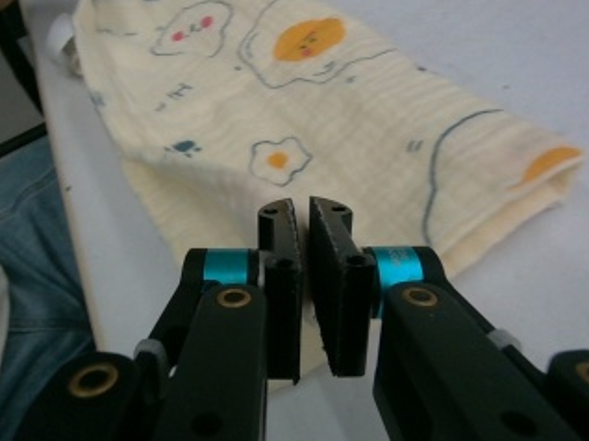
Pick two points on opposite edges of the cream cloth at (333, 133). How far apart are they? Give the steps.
Actual span ≈ 20.5 cm
Edge pixels: (104, 121), (574, 147)
Span in pixels = √((574 − 104)² + (147 − 121)²) = 471 px
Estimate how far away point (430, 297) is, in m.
0.07
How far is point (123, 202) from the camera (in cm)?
19.7
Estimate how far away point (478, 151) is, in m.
0.13
